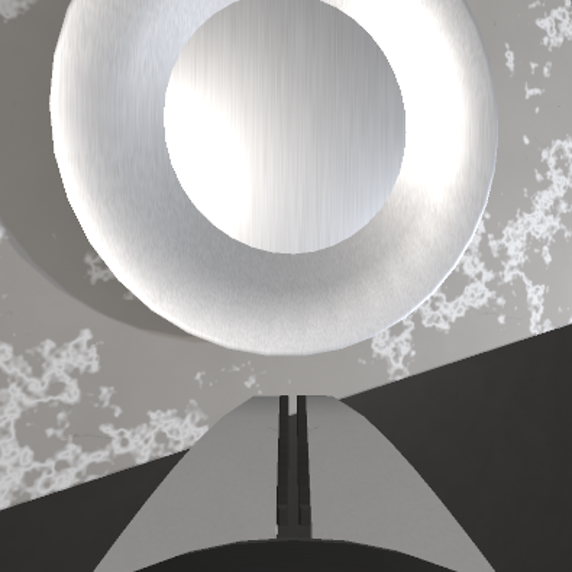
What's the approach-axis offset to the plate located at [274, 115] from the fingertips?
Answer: 205 millimetres
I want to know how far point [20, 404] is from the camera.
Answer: 274 millimetres
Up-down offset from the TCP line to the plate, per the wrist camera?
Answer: up 32 millimetres
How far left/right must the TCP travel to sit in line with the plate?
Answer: left 10 millimetres
